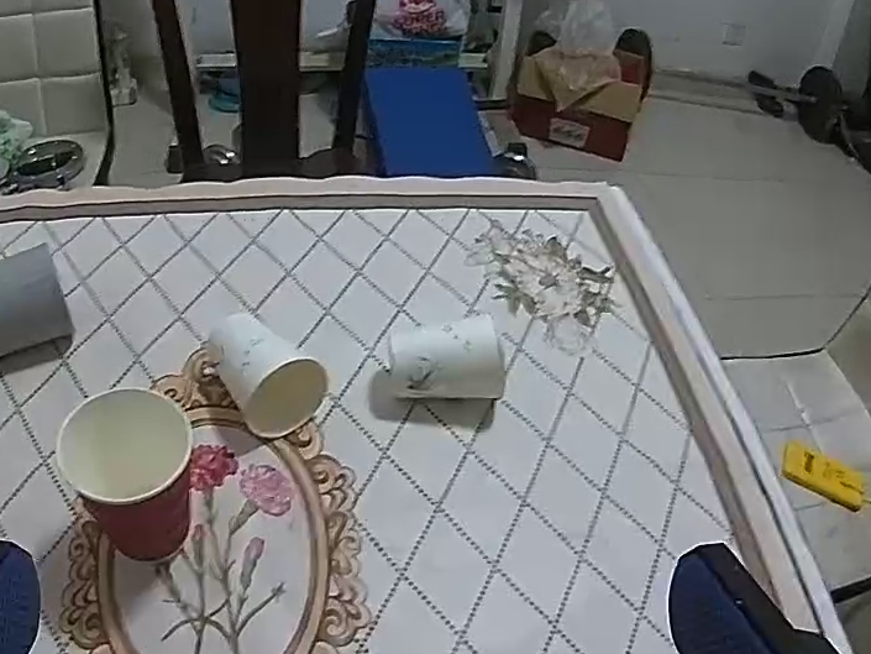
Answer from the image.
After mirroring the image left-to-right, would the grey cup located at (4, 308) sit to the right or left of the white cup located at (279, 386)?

Right.

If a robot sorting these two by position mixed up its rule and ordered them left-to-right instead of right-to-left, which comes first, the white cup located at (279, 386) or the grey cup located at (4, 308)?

The grey cup.

